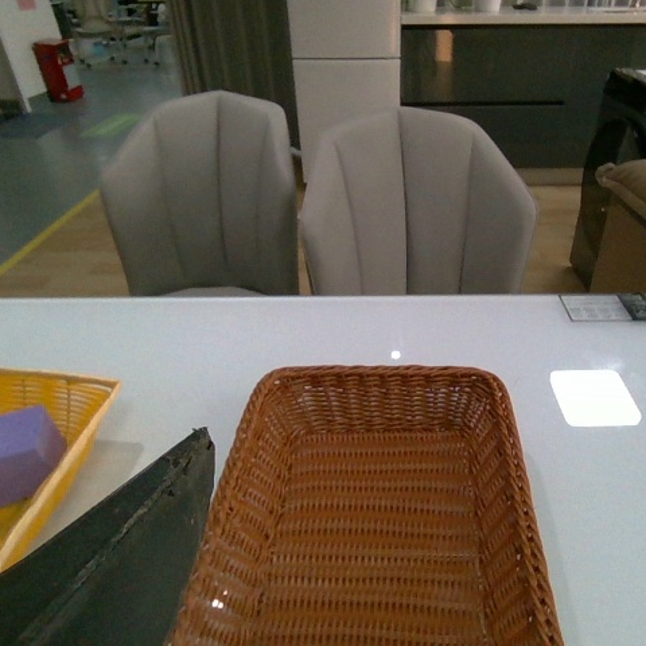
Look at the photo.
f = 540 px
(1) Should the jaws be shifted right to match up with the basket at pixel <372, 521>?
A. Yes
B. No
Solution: B.
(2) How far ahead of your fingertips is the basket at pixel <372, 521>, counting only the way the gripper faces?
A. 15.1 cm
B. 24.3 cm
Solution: B.
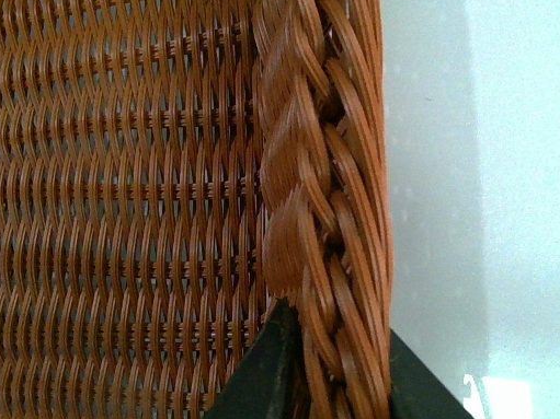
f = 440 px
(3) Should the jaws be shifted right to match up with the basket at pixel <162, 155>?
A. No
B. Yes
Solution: A.
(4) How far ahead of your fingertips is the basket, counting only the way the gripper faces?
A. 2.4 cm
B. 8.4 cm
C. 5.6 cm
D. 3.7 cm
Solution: C.
